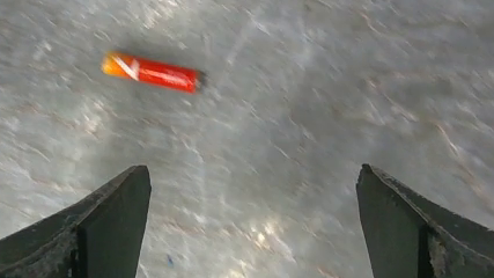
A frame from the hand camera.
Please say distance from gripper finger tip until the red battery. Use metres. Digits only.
0.079

